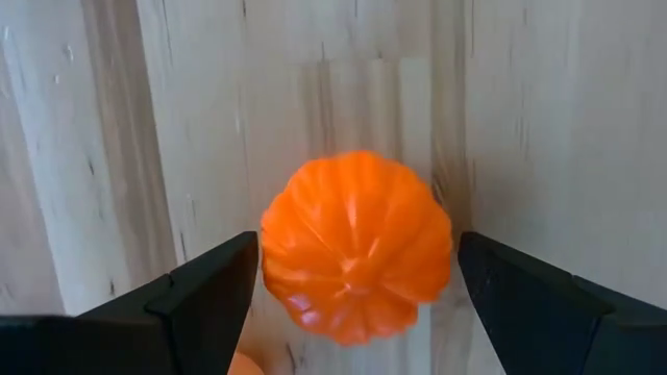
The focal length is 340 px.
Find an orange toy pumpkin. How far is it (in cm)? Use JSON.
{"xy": [357, 227], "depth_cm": 7.8}
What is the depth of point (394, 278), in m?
0.081
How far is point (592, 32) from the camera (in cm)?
10.1
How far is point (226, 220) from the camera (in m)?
0.115
